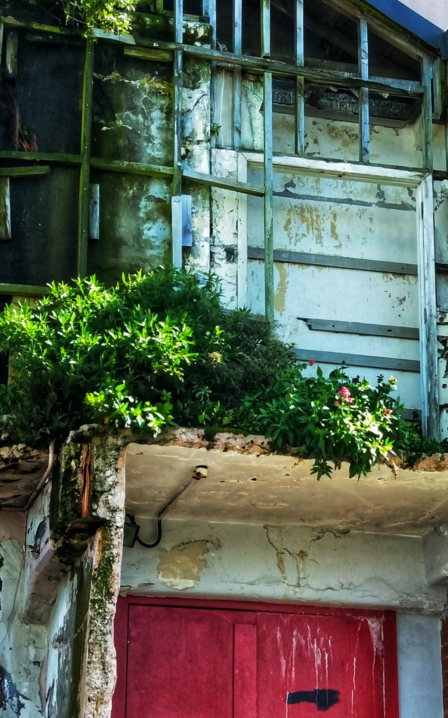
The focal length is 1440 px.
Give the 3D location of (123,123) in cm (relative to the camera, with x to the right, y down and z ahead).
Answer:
(-65, -153, 932)

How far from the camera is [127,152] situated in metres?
9.28

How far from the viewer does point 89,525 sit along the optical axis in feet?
25.8

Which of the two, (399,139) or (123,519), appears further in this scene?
(399,139)

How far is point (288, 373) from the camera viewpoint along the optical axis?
8.40 m

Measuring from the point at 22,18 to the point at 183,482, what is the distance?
3247mm

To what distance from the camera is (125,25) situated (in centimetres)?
935

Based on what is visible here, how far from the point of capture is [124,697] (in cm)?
909

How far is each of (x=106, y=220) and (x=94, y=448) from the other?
1827mm

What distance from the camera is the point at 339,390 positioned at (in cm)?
825

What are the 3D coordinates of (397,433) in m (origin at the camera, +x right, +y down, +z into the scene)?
(1.01, 0.44, 8.37)

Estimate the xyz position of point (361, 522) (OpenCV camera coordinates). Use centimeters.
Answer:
(91, 108, 953)

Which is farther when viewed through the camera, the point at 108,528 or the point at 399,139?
the point at 399,139

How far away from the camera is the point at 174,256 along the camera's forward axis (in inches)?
355

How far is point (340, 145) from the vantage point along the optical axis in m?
10.2

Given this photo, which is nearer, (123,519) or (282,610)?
(123,519)

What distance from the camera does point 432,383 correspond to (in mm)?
9551

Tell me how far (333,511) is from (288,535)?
0.43m

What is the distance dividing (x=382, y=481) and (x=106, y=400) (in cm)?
189

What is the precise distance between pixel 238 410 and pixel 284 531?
1.65 meters

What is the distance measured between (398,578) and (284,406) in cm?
214
